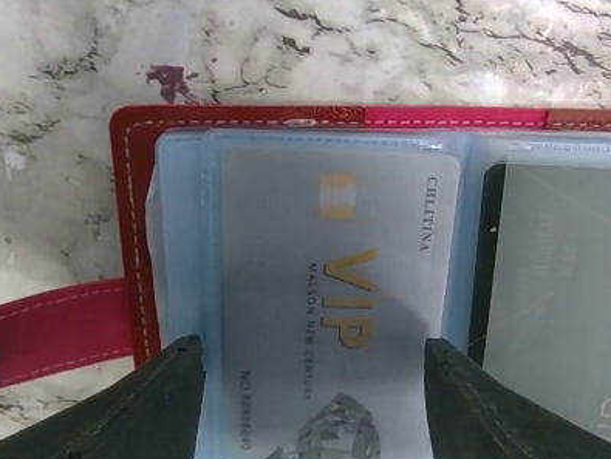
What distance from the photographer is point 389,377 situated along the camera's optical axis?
0.154m

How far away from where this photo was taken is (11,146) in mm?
159

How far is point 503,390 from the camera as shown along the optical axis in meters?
0.103

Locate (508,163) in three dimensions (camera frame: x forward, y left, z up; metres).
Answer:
(0.137, -0.046, 0.015)

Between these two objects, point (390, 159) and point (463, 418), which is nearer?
point (463, 418)

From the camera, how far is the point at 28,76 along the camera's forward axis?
0.504ft

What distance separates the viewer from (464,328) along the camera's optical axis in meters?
0.150

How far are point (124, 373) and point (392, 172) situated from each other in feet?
0.320

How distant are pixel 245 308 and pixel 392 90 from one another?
0.063 meters

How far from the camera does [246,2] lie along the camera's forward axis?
14.4 cm

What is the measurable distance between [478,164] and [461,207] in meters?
0.011

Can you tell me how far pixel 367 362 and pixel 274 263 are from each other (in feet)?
0.117

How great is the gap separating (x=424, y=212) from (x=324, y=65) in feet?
0.138

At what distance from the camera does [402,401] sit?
6.13 inches

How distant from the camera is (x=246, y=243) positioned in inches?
5.67

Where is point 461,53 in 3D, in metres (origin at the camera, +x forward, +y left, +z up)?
(0.143, -0.037, 0.041)

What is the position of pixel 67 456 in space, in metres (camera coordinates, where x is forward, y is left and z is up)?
(0.079, 0.031, -0.030)

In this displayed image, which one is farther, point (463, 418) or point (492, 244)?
point (492, 244)

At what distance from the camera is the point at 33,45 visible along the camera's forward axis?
15.1cm

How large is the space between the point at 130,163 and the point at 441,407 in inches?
3.70
